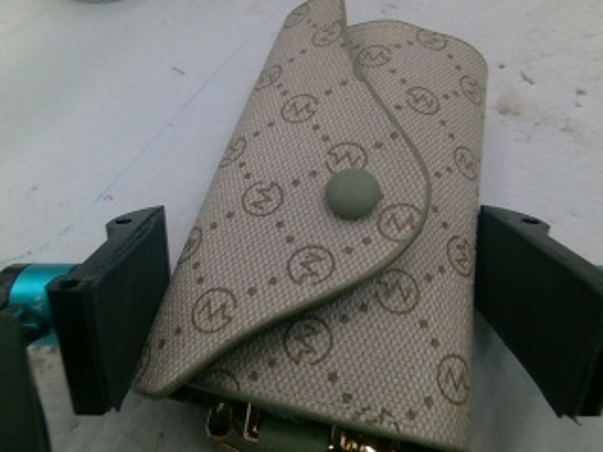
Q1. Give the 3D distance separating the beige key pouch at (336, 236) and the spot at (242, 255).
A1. 18 millimetres

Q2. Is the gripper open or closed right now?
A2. Open, with its jaws apart

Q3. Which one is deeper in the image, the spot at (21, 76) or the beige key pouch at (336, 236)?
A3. the spot at (21, 76)

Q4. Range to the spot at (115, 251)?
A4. 70 millimetres

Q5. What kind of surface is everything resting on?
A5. A white, slightly marked surface

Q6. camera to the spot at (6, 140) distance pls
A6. 123 millimetres

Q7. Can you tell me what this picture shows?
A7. A beige patterned pouch with a green snap button and green trim sits between the black jaws of a gripper, above a scuffed white surface.

